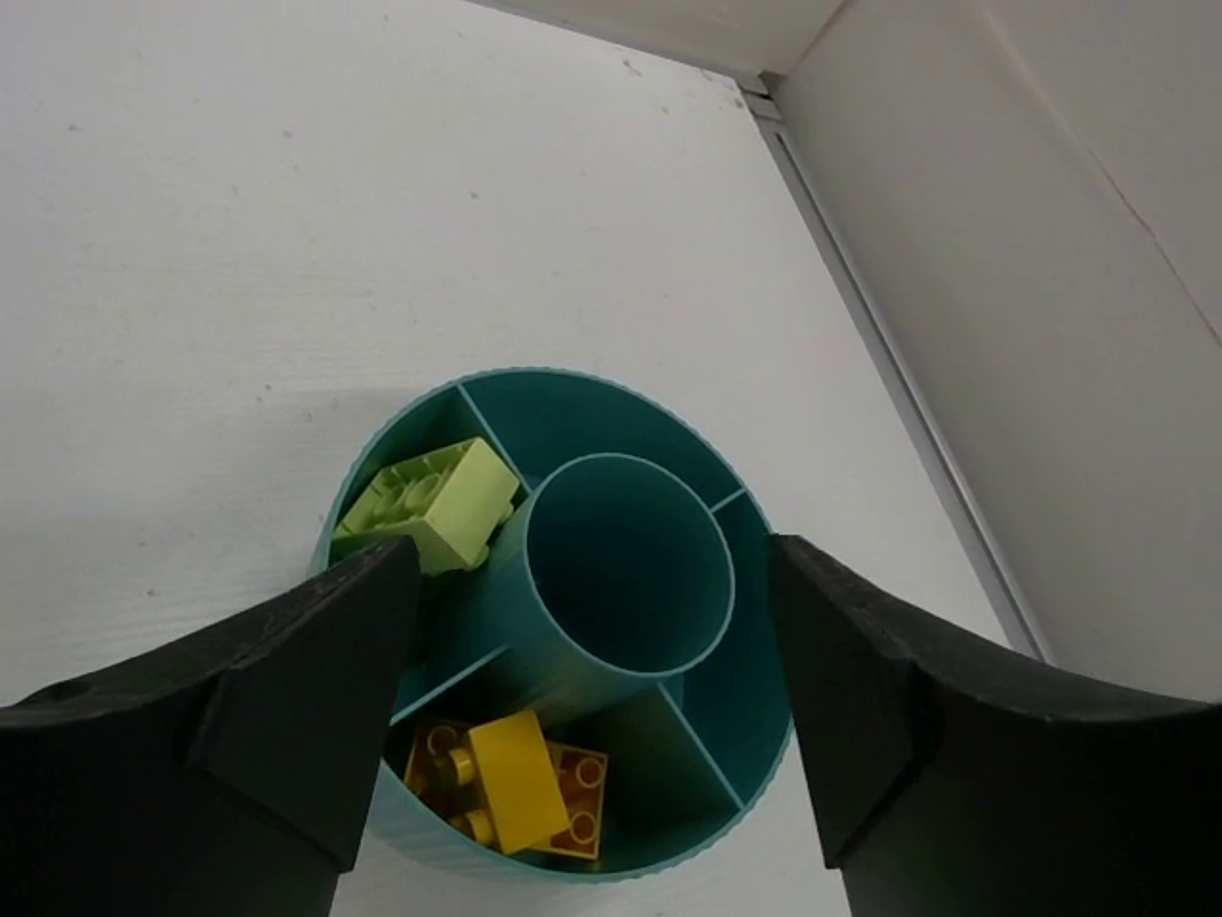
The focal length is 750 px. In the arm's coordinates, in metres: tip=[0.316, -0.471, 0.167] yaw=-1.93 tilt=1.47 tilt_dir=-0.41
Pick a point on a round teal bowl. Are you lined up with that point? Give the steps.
Round teal bowl: pixel (613, 612)
Going straight down, the gripper lands at: (507, 623)
Offset right in the picture ≈ 0.055 m
Offset up in the picture ≈ 0.030 m
Picture right, in the arm's axes = (cos(yaw), sin(yaw)) = (cos(-1.93), sin(-1.93)) = (-0.352, -0.936)
Picture up, in the arm's axes = (-sin(yaw), cos(yaw)) = (0.936, -0.352)
Move = offset right × picture right + offset up × picture up = 0.055 × (-0.352, -0.936) + 0.030 × (0.936, -0.352) = (0.009, -0.062) m
New position = tip + move = (0.316, -0.471) + (0.009, -0.062) = (0.325, -0.533) m
Distance to move = √(0.009² + (-0.062)²) = 0.063 m
Lined up (within 0.02 m)? 0.063 ≥ 0.02, so no
